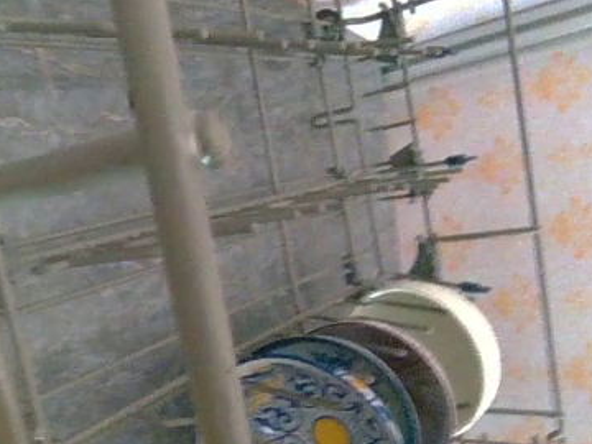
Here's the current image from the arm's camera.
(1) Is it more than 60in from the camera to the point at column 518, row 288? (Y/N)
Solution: N
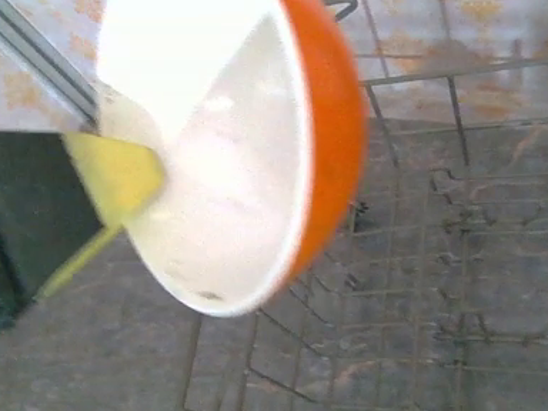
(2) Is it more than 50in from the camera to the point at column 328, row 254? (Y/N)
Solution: N
